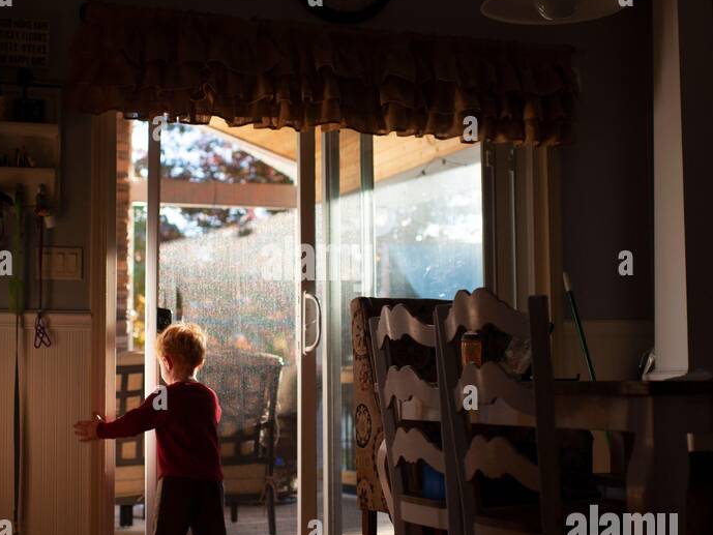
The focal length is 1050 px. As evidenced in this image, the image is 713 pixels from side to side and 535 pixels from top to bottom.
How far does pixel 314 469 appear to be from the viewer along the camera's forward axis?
4284 mm

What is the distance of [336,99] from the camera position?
13.8 feet

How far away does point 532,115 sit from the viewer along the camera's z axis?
4537mm

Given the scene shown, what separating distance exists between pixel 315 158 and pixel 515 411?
2254mm

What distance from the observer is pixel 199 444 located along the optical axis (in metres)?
3.78

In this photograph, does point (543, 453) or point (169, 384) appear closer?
point (543, 453)

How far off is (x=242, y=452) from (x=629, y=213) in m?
2.07

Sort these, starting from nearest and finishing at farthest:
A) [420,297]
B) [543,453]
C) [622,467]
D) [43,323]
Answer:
[543,453]
[622,467]
[43,323]
[420,297]

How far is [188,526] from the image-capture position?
12.3ft

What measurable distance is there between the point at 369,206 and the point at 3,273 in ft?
5.06

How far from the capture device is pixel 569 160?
15.6ft

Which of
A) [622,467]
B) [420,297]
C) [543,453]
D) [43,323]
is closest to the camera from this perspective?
[543,453]

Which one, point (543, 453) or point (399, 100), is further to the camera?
point (399, 100)

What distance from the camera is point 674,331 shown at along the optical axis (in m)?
4.53

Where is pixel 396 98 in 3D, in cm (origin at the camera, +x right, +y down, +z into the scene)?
(16, -68, 427)

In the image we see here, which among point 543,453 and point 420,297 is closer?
point 543,453

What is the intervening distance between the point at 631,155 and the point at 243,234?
184cm

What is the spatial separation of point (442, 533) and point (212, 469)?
3.57 feet

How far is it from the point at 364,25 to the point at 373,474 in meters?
1.95

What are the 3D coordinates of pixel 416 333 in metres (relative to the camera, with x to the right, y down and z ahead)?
(0.15, 0.17, 2.67)

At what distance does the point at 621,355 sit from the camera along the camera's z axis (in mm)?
4751

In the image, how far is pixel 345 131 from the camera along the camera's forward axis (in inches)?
178

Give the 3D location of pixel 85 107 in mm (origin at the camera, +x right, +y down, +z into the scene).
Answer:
(-1014, -599, 3910)
